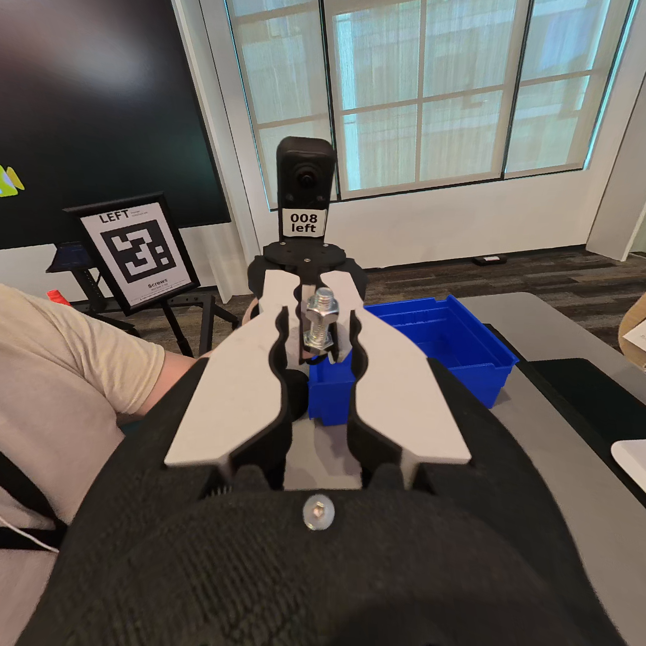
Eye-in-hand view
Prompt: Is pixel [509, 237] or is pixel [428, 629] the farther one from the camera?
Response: pixel [509, 237]

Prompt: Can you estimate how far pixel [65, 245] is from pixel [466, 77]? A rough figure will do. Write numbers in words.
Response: three hundred twelve centimetres

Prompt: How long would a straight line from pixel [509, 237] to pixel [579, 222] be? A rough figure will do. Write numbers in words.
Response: sixty-five centimetres

